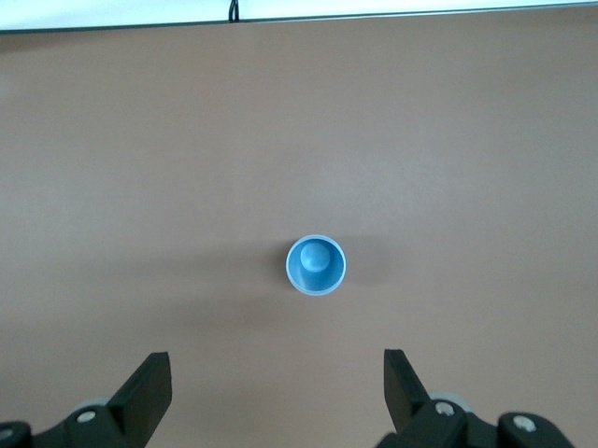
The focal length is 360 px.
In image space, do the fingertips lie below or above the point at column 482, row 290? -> below
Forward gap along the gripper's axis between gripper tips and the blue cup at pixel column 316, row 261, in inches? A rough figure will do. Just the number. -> 16
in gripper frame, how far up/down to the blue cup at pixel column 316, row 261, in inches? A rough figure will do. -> 2 down
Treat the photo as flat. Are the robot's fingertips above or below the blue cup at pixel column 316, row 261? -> below
